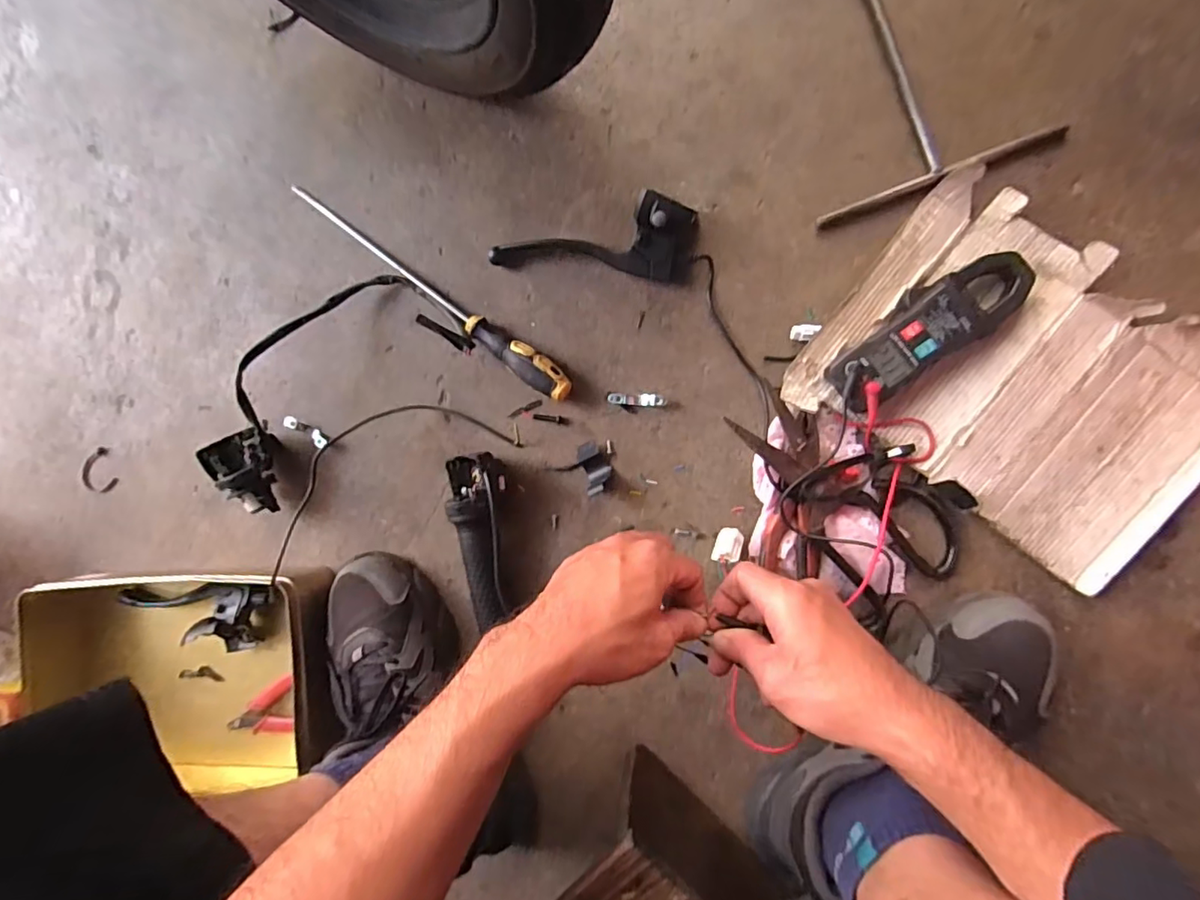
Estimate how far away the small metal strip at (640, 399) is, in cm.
49.7
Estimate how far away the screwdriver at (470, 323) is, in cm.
52.0
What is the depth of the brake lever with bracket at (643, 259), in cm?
48.0
